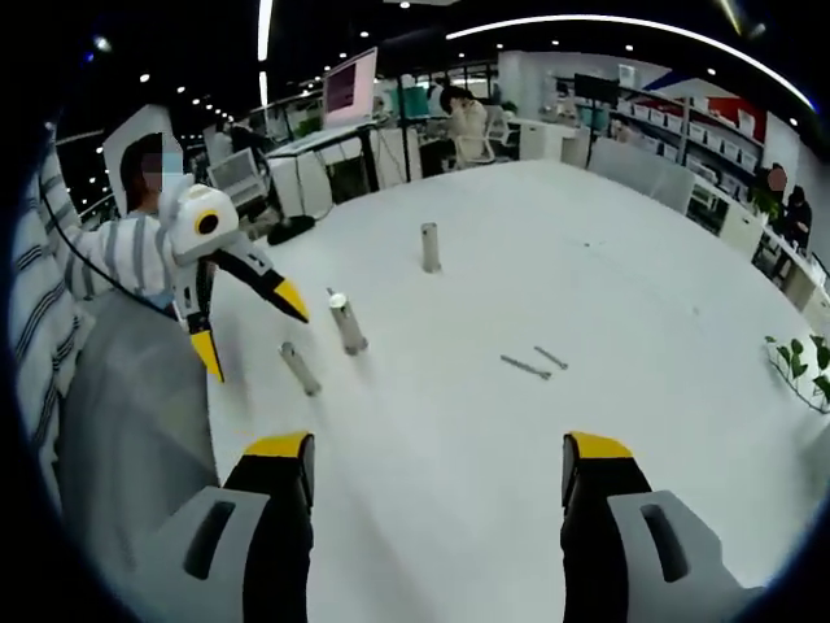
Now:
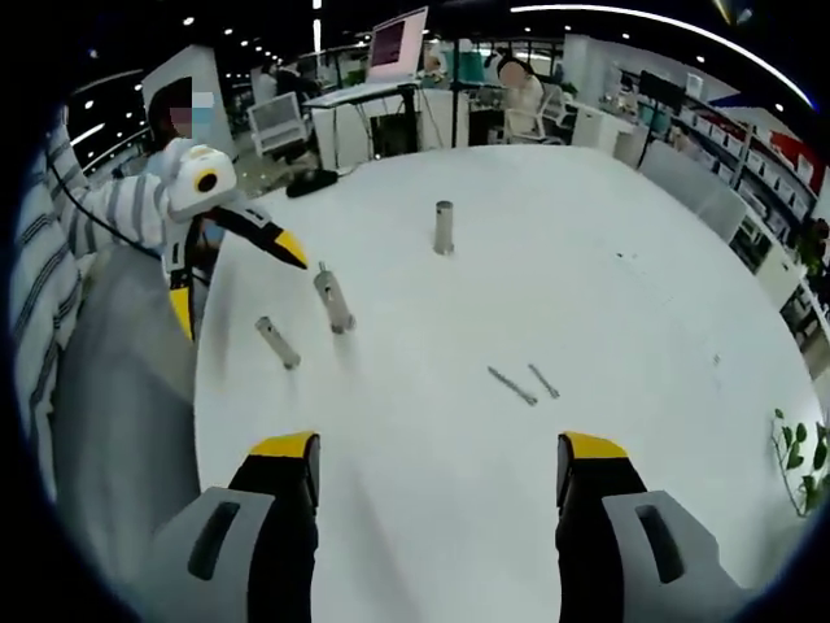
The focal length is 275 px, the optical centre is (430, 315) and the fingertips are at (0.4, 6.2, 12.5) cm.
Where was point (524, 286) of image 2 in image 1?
[512, 285]
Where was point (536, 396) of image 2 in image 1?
[548, 370]
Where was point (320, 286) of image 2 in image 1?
[335, 306]
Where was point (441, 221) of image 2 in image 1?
[427, 241]
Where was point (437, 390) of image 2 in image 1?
[460, 384]
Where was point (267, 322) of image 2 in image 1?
[290, 346]
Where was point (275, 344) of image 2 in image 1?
[298, 370]
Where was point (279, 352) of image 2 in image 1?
[301, 379]
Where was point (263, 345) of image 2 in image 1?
[285, 375]
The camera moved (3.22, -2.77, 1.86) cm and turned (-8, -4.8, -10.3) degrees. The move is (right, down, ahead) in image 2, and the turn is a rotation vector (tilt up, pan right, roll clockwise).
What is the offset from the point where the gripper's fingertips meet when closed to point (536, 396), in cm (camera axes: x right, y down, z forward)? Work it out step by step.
Match in image 1: (548, 370)
Lens distortion: small
Corrected for the turn = (548, 370) rotated by (8, 4.8, 10.3) degrees = (564, 355)
Shift in y = 355 - 396 = -41 px
Pixels from centre = 355 - 315 = 40 px
Depth = (focal length * move down - pixels from centre * move ahead) / shift = (275 * (-2.77) - 40 * 1.86) / (-41) = (-761.75 - 74.4) / (-41) = -836.15 / (-41) = 20.4 cm
Right of the camera ≈ 8.6 cm
Down from the camera ≈ 6.5 cm
From the fingertips = (right, down, depth) - fingertips = (8.6, 6.5, 20.4) - (0.4, 6.2, 12.5) = (8.2, 0.3, 7.9) cm
Would closing now pinch that exact spot? no
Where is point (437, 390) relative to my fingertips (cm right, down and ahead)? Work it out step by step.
Match in image 1: (460, 384)
Lens distortion: small
Corrected for the turn = (460, 384) rotated by (8, 4.8, 10.3) degrees = (473, 351)
Shift in y = 351 - 390 = -39 px
Pixels from centre = 351 - 315 = 36 px
Depth = (focal length * move down - pixels from centre * move ahead) / shift = (275 * (-2.77) - 36 * 1.86) / (-39) = (-761.75 - 66.96) / (-39) = -828.71 / (-39) = 21.2 cm
Right of the camera = (x - centre x) * depth / focal length = (437 - 430) * 21.2 / 275 = 0.5 cm
Down from the camera = (y - centre y) * depth / focal length = (390 - 315) * 21.2 / 275 = 5.8 cm
From the fingertips = (right, down, depth) - fingertips = (0.5, 5.8, 21.2) - (0.4, 6.2, 12.5) = (0.1, -0.4, 8.7) cm
Would closing now pinch that exact spot? no
